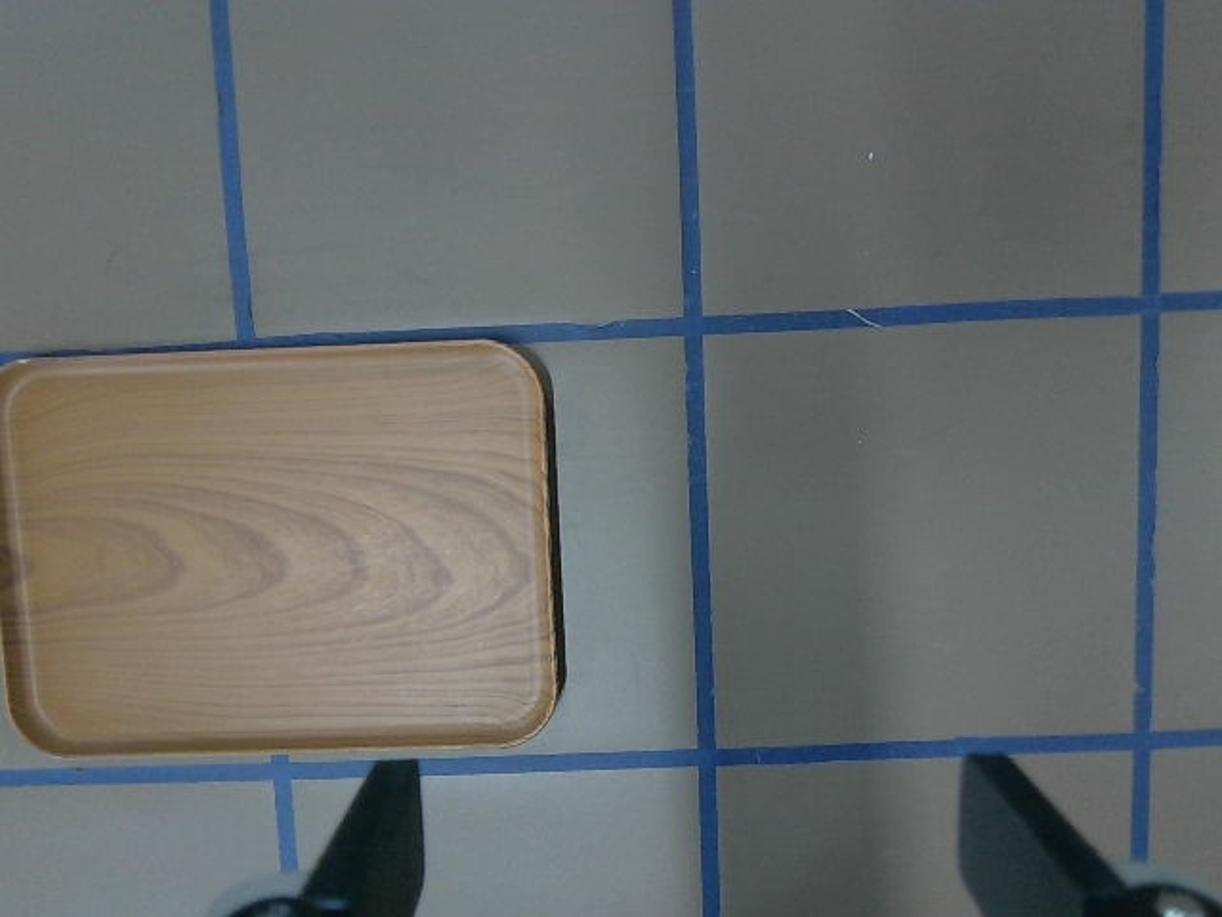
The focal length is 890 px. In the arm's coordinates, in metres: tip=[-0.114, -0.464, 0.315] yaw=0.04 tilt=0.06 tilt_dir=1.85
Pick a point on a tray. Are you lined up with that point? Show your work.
Tray: at (270, 549)
Where the gripper would land: (652, 535)
Offset right in the picture ≈ -0.212 m
Offset up in the picture ≈ -0.005 m
Picture right, in the arm's axes = (cos(yaw), sin(yaw)) = (cos(0.04), sin(0.04)) = (0.999, 0.040)
Picture up, in the arm's axes = (-sin(yaw), cos(yaw)) = (-0.040, 0.999)
Move = offset right · picture right + offset up · picture up = -0.212 · (0.999, 0.040) + (-0.005) · (-0.040, 0.999) = (-0.212, -0.013) m
New position = tip + move = (-0.114, -0.464) + (-0.212, -0.013) = (-0.326, -0.477) m
Distance to move = √((-0.212)² + (-0.013)²) = 0.212 m
Lined up (within 0.02 m)? 0.212 ≥ 0.02, so no
